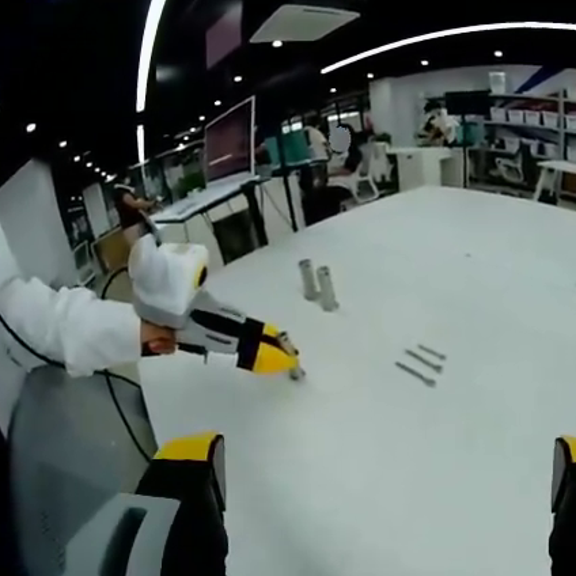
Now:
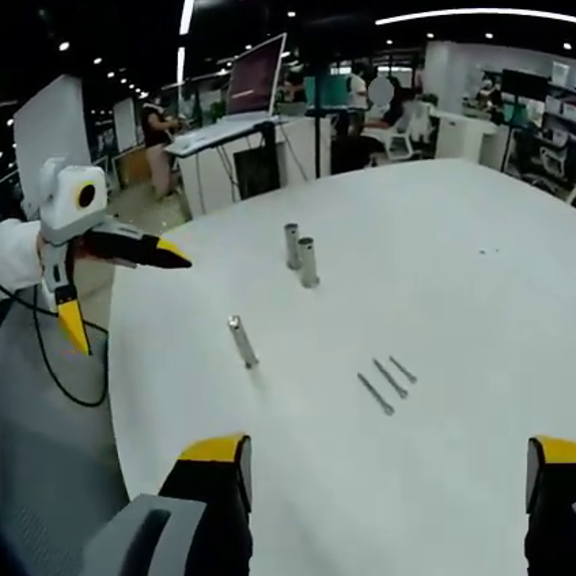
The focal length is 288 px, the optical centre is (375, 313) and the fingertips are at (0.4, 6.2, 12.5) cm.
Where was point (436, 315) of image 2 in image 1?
[446, 308]
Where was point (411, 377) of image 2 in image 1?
[440, 356]
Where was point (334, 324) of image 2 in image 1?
[363, 331]
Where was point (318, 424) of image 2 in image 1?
[373, 407]
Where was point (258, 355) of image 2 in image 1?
[303, 368]
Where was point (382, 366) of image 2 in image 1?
[414, 352]
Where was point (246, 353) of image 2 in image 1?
[292, 370]
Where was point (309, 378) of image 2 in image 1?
[353, 375]
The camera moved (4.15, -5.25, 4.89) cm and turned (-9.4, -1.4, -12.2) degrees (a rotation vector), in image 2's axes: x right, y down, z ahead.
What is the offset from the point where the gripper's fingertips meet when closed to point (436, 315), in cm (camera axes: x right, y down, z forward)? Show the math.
Match in image 1: (446, 308)
Lens distortion: small
Corrected for the turn = (446, 308) rotated by (9.4, 1.4, 12.2) degrees = (459, 277)
Shift in y = 277 − 315 = -38 px
Pixels from centre = 277 − 313 = -36 px
Depth = (focal length × move down − pixels from centre × move ahead) / shift = (288 × (-5.25) − (-36) × 4.89) / (-38) = (-1512 − (-176.04)) / (-38) = -1335.96 / (-38) = 35.2 cm
Right of the camera ≈ 7.6 cm
Down from the camera ≈ 0.3 cm
Offset = (right, down, depth) − fingertips = (7.6, 0.3, 35.2) − (0.4, 6.2, 12.5) = (7.2, -5.9, 22.7) cm
If I closed now, would that point be between the fingertips? no
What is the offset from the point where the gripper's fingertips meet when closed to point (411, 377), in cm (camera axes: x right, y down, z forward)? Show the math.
Match in image 1: (440, 356)
Lens distortion: small
Corrected for the turn = (440, 356) rotated by (9.4, 1.4, 12.2) degrees = (441, 322)
Shift in y = 322 − 377 = -55 px
Pixels from centre = 322 − 313 = 9 px
Depth = (focal length × move down − pixels from centre × move ahead) / shift = (288 × (-5.25) − 9 × 4.89) / (-55) = (-1512 − 44.01) / (-55) = -1556.01 / (-55) = 28.3 cm
Right of the camera ≈ 3.6 cm
Down from the camera ≈ 6.5 cm
Offset = (right, down, depth) − fingertips = (3.6, 6.5, 28.3) − (0.4, 6.2, 12.5) = (3.2, 0.3, 15.8) cm
If I closed now, would that point be between the fingertips? no
